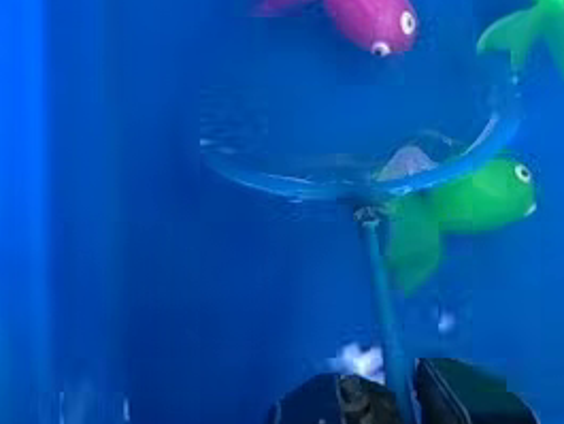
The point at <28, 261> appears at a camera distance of 0.103 m.
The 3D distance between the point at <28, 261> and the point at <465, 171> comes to 0.077 m.
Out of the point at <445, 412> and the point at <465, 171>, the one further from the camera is the point at <465, 171>.
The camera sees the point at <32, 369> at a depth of 0.099 m.
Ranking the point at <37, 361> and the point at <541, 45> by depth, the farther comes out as the point at <541, 45>.
